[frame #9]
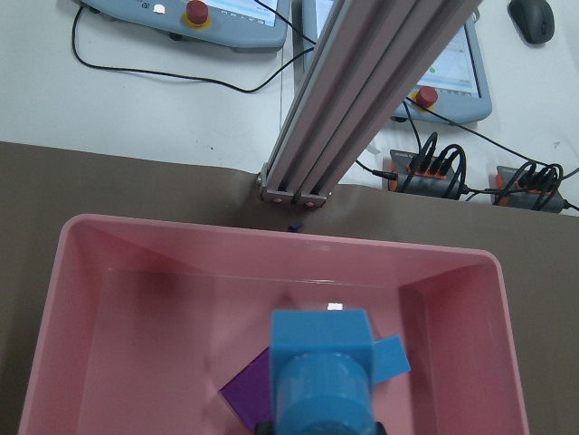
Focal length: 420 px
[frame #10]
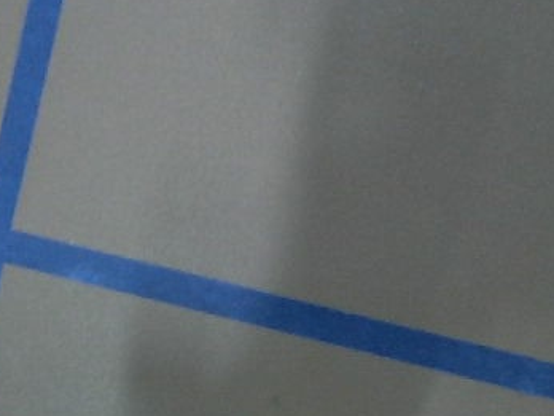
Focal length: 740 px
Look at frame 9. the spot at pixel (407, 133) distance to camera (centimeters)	64
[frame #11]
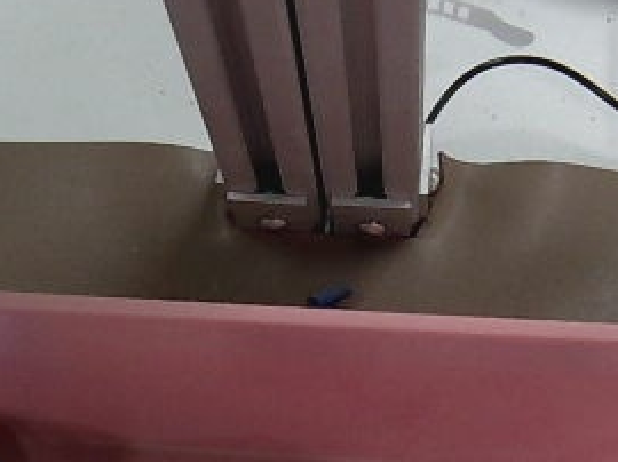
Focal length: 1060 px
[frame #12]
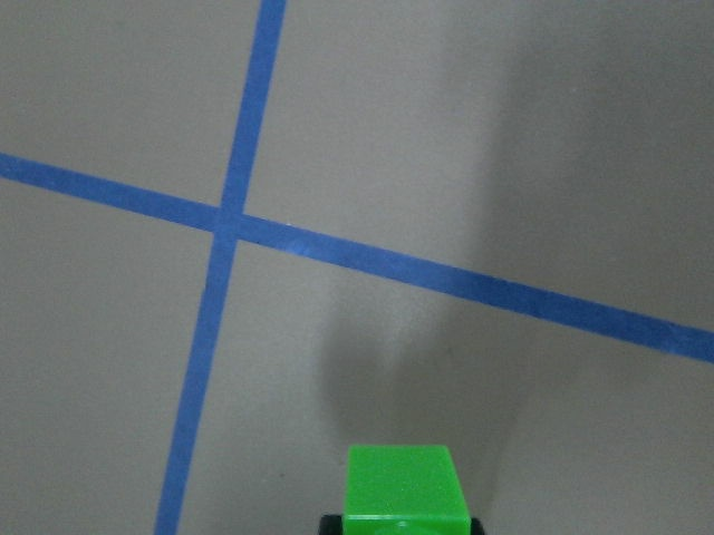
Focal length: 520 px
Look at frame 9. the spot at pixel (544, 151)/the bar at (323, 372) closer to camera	bar at (323, 372)
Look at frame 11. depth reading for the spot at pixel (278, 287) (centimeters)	35
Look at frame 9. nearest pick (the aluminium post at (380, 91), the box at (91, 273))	aluminium post
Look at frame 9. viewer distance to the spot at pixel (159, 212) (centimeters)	39
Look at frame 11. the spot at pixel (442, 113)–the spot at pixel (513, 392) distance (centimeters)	26
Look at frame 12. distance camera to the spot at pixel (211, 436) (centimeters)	21
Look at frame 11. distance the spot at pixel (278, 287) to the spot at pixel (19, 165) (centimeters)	11
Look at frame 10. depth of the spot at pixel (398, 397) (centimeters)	21
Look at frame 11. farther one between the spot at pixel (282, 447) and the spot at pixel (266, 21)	spot at pixel (282, 447)
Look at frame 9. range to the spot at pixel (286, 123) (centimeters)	33
